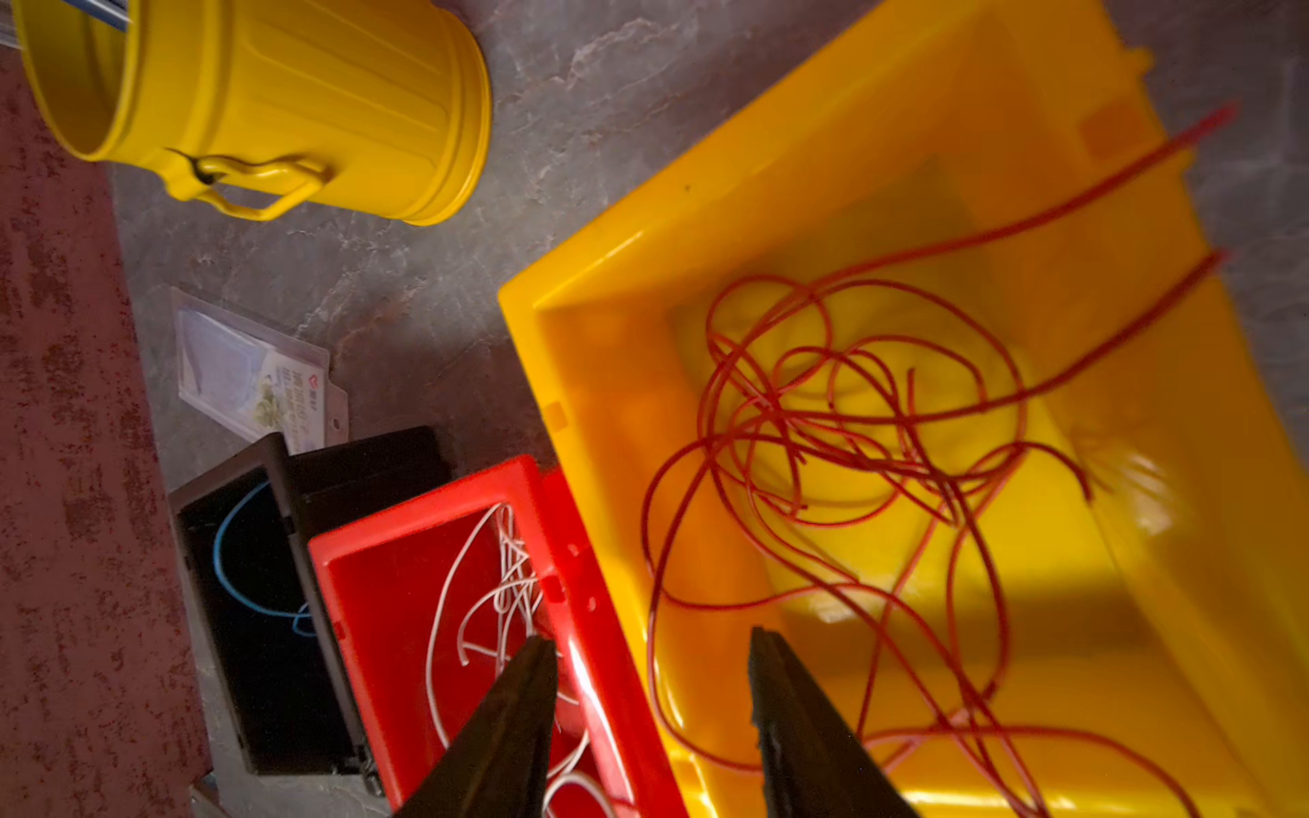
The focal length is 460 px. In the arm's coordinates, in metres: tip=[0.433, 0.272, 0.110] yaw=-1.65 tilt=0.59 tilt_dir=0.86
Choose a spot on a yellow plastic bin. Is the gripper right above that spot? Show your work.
Yellow plastic bin: pixel (778, 178)
Spot straight below the gripper: (761, 516)
Gap right in the picture ≈ 0.017 m
Gap up in the picture ≈ 0.094 m
Picture right, in the arm's axes = (cos(yaw), sin(yaw)) = (cos(-1.65), sin(-1.65)) = (-0.079, -0.997)
Picture up, in the arm's axes = (-sin(yaw), cos(yaw)) = (0.997, -0.079)
Move = gap right × picture right + gap up × picture up = 0.017 × (-0.079, -0.997) + 0.094 × (0.997, -0.079) = (0.092, -0.024) m
New position = tip + move = (0.433, 0.272) + (0.092, -0.024) = (0.525, 0.248) m
Length of the move = √(0.092² + (-0.024)²) = 0.095 m
Lined up (within 0.02 m)? 0.095 ≥ 0.02, so no
